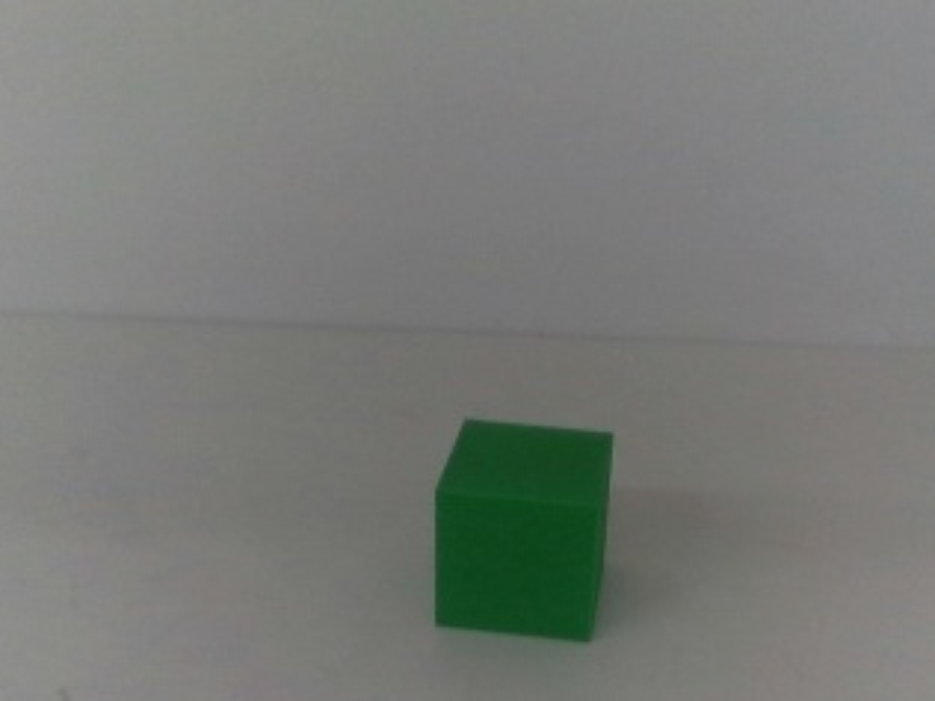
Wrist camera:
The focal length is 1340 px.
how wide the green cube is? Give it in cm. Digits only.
5
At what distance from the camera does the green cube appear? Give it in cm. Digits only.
41
